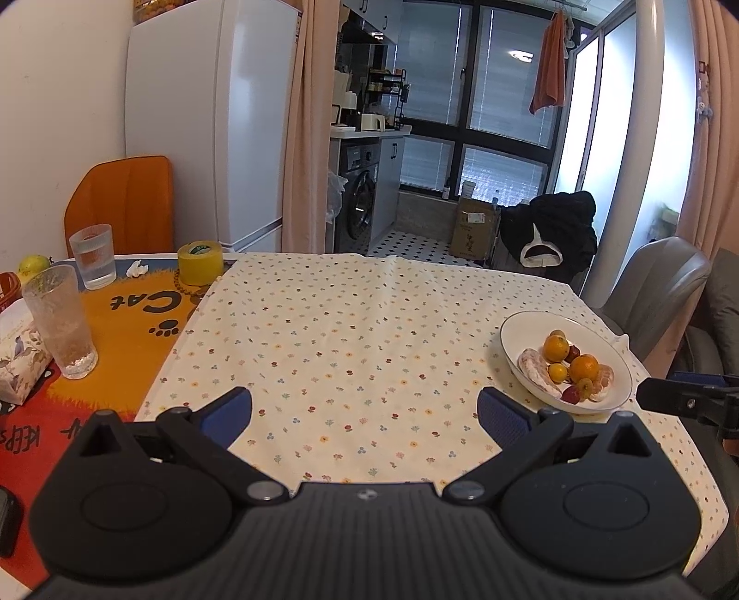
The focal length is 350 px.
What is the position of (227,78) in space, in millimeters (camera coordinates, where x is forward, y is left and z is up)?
(755, 394, 652)

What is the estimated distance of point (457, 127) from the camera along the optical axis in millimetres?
2508

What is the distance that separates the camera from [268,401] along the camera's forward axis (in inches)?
12.77

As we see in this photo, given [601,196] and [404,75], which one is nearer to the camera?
[601,196]

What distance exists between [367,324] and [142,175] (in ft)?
3.143

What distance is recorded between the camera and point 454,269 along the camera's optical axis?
0.669m

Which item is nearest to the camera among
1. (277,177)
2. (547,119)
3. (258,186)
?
(258,186)

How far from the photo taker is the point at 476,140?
250.4cm

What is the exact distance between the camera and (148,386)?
0.328 meters

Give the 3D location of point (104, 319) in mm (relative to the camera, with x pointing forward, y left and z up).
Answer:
(413, 401, -16)

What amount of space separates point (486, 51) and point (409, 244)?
181.9 centimetres

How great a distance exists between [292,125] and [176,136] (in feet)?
1.416

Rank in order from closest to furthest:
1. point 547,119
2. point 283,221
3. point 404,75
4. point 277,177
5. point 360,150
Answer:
point 277,177
point 283,221
point 360,150
point 547,119
point 404,75

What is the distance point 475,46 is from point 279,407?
301.9 centimetres

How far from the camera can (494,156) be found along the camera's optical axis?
2.549 metres

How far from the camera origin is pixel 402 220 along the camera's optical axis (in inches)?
117.25

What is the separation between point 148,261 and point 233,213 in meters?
0.469

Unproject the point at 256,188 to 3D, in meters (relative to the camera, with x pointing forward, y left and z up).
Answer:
(1.074, 0.374, 0.407)

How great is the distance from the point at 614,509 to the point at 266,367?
14.76 inches

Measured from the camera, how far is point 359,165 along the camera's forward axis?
1835mm

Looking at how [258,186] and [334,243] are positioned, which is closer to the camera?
[258,186]

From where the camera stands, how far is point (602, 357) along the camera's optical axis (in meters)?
0.420

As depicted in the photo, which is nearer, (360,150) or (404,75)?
(360,150)
